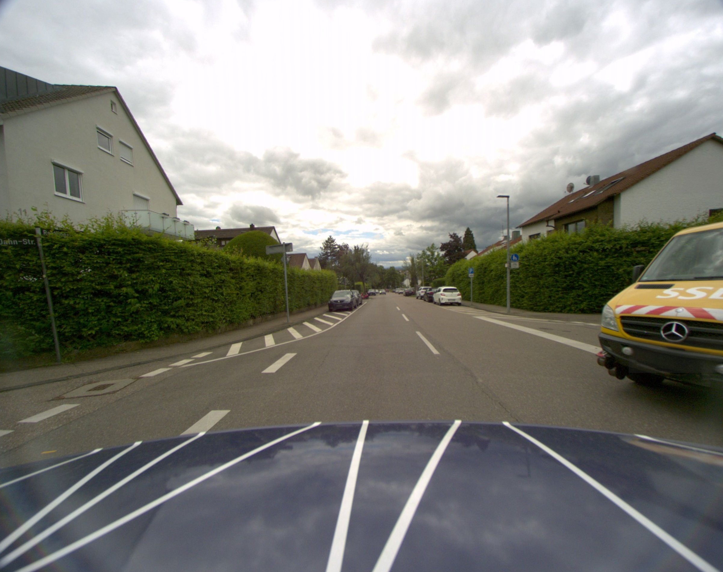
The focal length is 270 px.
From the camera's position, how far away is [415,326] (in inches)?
443

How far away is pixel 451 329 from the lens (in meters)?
10.1

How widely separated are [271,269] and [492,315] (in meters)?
12.1

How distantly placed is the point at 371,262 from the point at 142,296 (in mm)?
40824

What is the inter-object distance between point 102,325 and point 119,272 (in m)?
1.27

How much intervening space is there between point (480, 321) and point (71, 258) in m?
13.5

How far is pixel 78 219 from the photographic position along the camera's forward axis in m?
12.7

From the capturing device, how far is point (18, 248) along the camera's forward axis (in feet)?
18.0

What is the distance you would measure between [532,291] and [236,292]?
14371 mm

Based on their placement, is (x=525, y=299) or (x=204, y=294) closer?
(x=204, y=294)

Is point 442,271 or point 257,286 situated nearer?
point 257,286

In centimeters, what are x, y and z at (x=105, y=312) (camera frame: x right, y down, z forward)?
(-595, 61, 649)

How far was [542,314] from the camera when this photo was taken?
45.5ft

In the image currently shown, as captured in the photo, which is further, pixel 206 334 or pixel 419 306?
pixel 419 306

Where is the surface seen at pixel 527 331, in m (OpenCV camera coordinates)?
(5.66, 1.54, 9.16)

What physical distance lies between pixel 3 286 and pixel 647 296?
11897 mm

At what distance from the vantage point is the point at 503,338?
8181mm

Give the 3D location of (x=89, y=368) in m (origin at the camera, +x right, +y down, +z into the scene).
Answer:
(-5.97, 1.81, 6.15)

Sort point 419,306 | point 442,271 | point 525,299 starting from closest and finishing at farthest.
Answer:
point 525,299 < point 419,306 < point 442,271

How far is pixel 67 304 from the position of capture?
666 cm

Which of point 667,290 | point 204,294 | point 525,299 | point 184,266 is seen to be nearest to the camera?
point 667,290

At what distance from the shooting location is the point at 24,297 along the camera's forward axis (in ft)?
20.7

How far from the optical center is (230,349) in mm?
7994
